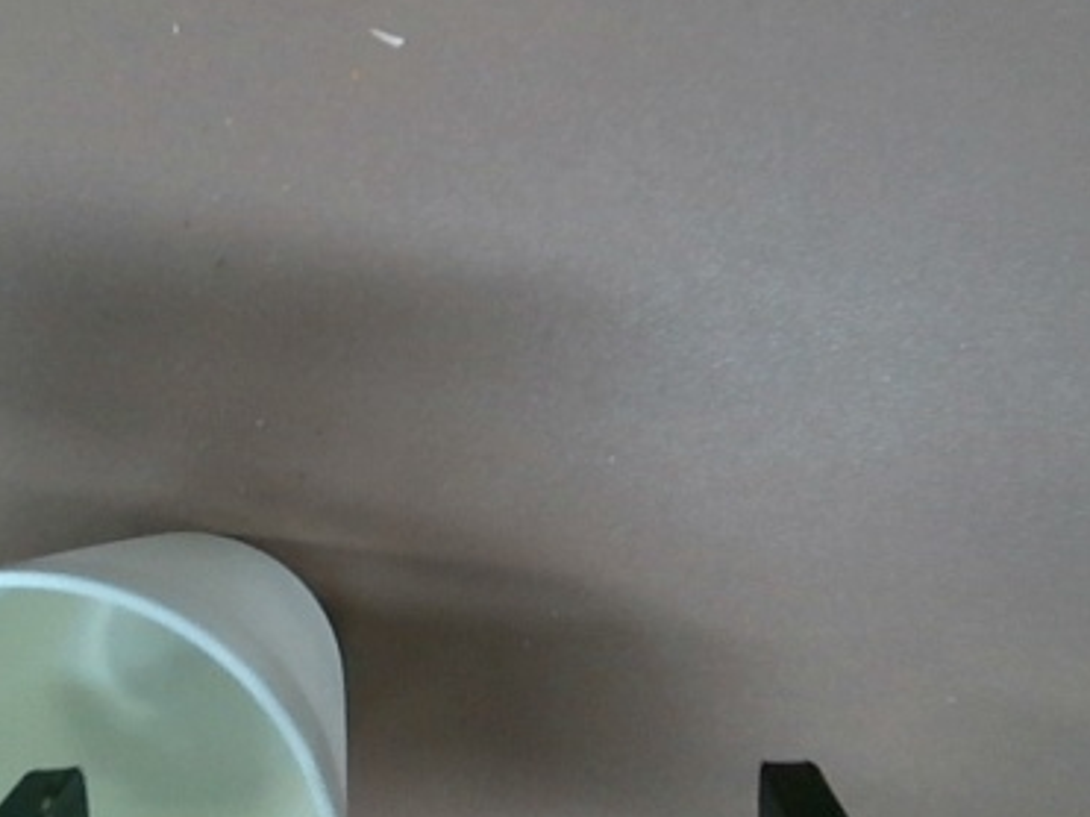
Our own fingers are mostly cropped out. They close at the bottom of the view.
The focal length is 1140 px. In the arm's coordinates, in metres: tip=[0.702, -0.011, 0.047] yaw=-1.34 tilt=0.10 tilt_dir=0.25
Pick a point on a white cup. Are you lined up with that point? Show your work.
White cup: pixel (168, 668)
Where the gripper would land: (438, 679)
Offset right in the image: about -0.051 m
Offset up in the image: about 0.004 m
Image right, in the arm's axes = (cos(yaw), sin(yaw)) = (cos(-1.34), sin(-1.34)) = (0.229, -0.973)
Image up, in the arm's axes = (-sin(yaw), cos(yaw)) = (0.973, 0.229)
Move = offset right * image right + offset up * image up = -0.051 * (0.229, -0.973) + 0.004 * (0.973, 0.229) = (-0.008, 0.051) m
New position = tip + move = (0.702, -0.011) + (-0.008, 0.051) = (0.694, 0.040) m
Length of the move = sqrt((-0.008)^2 + 0.051^2) = 0.052 m
Lined up (within 0.02 m)? 0.052 >= 0.02, so no
